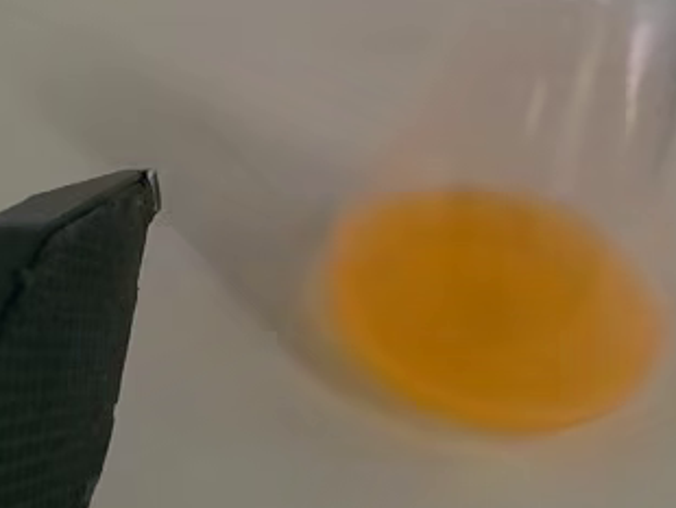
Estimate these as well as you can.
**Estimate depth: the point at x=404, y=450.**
Maybe 215 mm.

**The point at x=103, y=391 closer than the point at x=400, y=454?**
yes

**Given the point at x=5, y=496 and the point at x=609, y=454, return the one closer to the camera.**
the point at x=5, y=496

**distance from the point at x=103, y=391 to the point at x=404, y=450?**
Somewhere around 135 mm.

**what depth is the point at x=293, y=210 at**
It's about 275 mm away.

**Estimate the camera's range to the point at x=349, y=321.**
Roughly 240 mm.

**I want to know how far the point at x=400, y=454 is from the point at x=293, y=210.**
Best guess: 92 mm.

